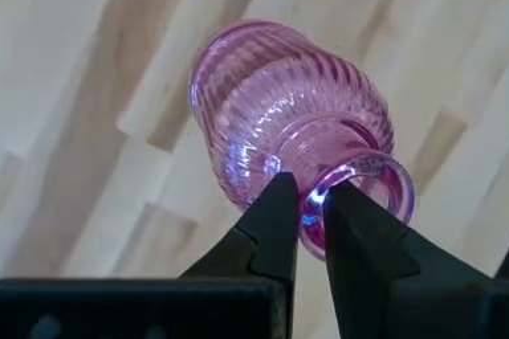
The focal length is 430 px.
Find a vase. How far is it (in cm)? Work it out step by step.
Pixel: (290, 114)
Endpoints: (212, 164), (384, 103)
Size in the image = √((384 − 212)² + (164 − 103)²) = 182 px
Physical size ≈ 5.6 cm
Depth = focal length × physical size ÷ size in the image = 430 × 5.6 ÷ 182 = 13.2 cm
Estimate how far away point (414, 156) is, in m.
0.366
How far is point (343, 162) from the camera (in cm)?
10.2
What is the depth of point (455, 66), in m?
0.362
